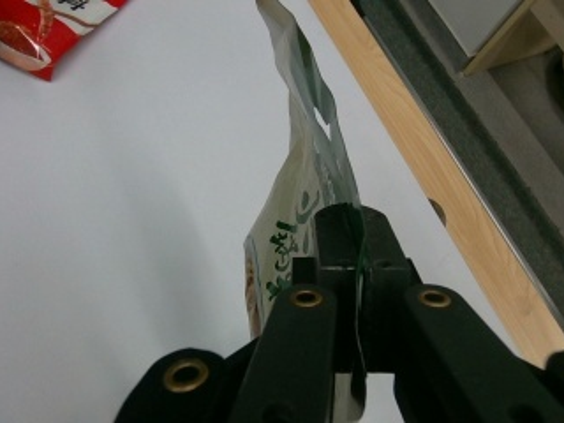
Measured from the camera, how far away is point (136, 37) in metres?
0.434

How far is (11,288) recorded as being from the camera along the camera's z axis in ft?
1.037

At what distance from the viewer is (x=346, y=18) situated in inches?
21.59

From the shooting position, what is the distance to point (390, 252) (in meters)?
0.084

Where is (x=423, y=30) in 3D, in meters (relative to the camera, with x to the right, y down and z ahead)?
(0.567, -0.721, 1.480)

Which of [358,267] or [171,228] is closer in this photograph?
[358,267]

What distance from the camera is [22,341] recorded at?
0.304 metres

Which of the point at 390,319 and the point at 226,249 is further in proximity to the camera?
the point at 226,249

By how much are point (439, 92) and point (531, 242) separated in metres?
0.619

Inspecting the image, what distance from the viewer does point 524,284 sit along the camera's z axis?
440 mm

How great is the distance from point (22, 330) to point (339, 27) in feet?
1.664

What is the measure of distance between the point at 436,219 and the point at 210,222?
251 mm

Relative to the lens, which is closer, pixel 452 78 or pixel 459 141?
pixel 459 141

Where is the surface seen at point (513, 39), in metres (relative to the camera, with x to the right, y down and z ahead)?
(0.853, -0.634, 1.336)

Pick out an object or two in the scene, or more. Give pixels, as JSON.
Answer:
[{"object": "green pouch", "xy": [302, 203]}]

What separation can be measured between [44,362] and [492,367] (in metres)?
0.337

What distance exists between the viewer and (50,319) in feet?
1.025

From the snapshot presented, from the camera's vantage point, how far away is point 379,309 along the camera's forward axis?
0.079m
